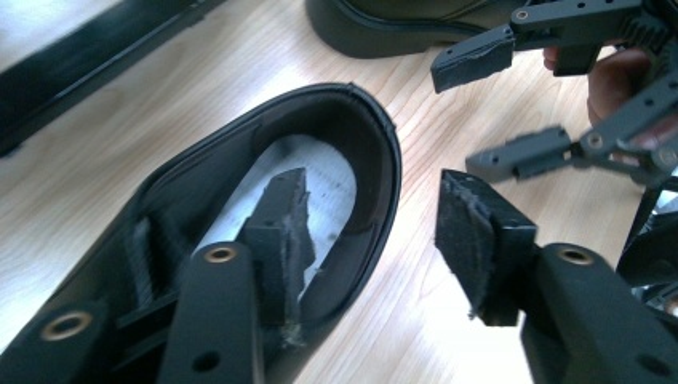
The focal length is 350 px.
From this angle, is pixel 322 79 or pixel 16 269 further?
pixel 322 79

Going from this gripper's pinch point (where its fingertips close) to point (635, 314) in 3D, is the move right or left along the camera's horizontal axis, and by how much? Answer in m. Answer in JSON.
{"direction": "right", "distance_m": 0.038}

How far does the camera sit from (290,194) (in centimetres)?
8.5

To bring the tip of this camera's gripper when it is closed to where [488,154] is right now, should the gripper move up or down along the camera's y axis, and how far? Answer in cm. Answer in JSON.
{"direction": "up", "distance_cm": 1.8}

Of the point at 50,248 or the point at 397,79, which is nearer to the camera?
the point at 50,248

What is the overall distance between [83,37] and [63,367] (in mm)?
211

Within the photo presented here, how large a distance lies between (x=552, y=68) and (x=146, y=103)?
23.5cm

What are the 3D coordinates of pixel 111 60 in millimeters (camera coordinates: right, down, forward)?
(-129, -75, 194)

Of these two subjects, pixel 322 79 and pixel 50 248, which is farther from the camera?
pixel 322 79

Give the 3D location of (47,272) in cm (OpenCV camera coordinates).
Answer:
(-14.3, 3.9, 16.9)

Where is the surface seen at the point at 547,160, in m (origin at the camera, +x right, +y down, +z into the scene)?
(0.089, -0.013, 0.147)

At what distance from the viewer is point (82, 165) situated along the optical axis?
0.19 metres

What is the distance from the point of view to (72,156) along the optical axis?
0.609 ft

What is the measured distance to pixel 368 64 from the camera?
0.857ft

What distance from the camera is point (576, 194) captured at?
0.29m

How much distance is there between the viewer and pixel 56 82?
0.598 feet

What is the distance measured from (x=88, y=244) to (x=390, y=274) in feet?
0.56

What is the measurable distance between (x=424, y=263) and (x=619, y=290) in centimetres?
17.3

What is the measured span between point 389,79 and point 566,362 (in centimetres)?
23.5

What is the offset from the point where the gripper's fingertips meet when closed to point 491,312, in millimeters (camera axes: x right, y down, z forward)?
(25, 26, -32)

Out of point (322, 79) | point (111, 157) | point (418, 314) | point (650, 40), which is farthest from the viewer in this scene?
point (322, 79)

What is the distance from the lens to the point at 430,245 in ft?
0.77

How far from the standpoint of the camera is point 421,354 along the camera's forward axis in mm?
214

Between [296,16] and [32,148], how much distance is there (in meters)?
0.18

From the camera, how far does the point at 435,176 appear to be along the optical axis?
25.2 cm

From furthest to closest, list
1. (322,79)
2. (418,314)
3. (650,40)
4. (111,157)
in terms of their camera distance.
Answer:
(322,79), (418,314), (111,157), (650,40)

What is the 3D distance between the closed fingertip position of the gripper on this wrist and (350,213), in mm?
99
